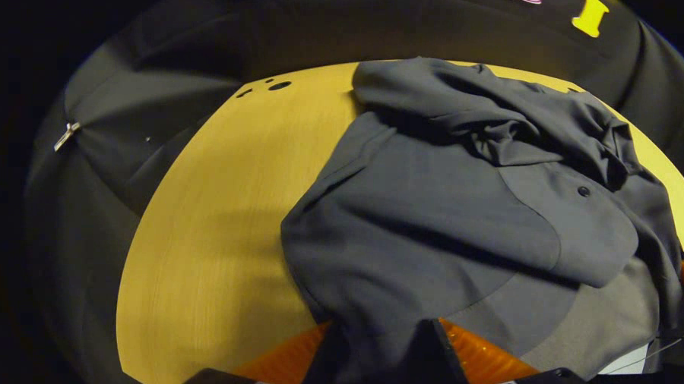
checking depth order, the grey button-up garment @ <431, 221> or the yellow wooden table @ <218, 237> nearer the camera? -> grey button-up garment
How far away does the spot at <299, 166> sit from the point where this was shot, in centimetres? -> 25.8
Find the distance between the spot at <504, 238> and the camera. (in centimetres) -> 13.5
What depth would a depth sensor at the camera report for the spot at <334, 298>, in centimetres? -> 14.1
Hey, which is nearer the camera, the spot at <261, 241> or the spot at <264, 166>? -> spot at <261, 241>
What's the z-distance of the spot at <425, 301> from the camera, in centimetres? -> 12.7
Report the depth value at the spot at <465, 284>. (in centimetres) -> 13.0
